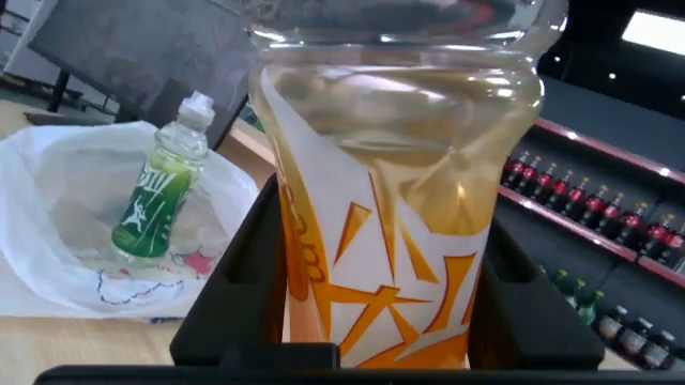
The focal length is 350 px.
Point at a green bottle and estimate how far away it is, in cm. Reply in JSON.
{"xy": [160, 193], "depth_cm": 43.0}
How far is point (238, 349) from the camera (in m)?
0.06
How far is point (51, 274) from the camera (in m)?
0.35
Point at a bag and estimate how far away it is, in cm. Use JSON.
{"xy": [64, 246], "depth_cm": 40.3}
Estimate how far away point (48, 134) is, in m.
0.39
